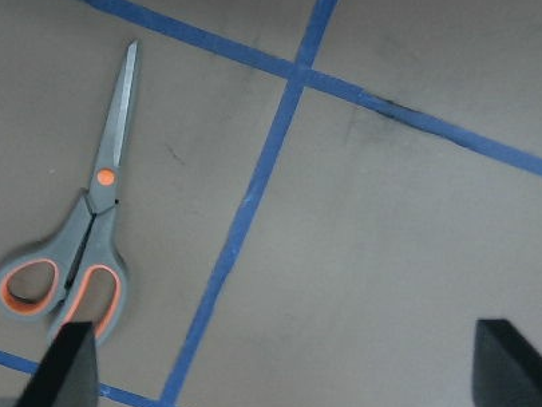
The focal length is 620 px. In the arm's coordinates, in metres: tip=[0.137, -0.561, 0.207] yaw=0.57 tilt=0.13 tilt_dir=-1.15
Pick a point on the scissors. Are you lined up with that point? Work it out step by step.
Scissors: pixel (82, 249)
Where the gripper would land: (260, 171)
Offset right in the image ≈ -0.108 m
Offset up in the image ≈ -0.047 m
Image right, in the arm's axes = (cos(yaw), sin(yaw)) = (cos(0.57), sin(0.57)) = (0.842, 0.540)
Image up, in the arm's axes = (-sin(yaw), cos(yaw)) = (-0.540, 0.842)
Move = offset right * image right + offset up * image up = -0.108 * (0.842, 0.540) + (-0.047) * (-0.540, 0.842) = (-0.066, -0.098) m
New position = tip + move = (0.137, -0.561) + (-0.066, -0.098) = (0.071, -0.659) m
Length of the move = sqrt((-0.066)^2 + (-0.098)^2) = 0.118 m
Lined up (within 0.02 m)? 0.118 >= 0.02, so no
